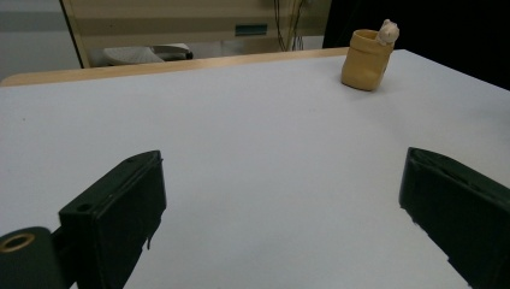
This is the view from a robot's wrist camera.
Q: Width across the tan pot, please.
A: 0.061 m
